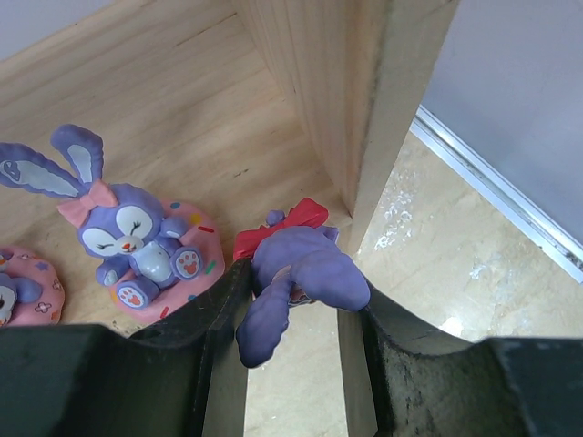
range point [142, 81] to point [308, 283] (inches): 7.1
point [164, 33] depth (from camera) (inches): 8.6
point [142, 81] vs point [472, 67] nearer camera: point [142, 81]
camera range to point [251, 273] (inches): 5.2
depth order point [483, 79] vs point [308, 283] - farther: point [483, 79]
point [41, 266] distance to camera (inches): 7.2
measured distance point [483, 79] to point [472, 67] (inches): 0.6
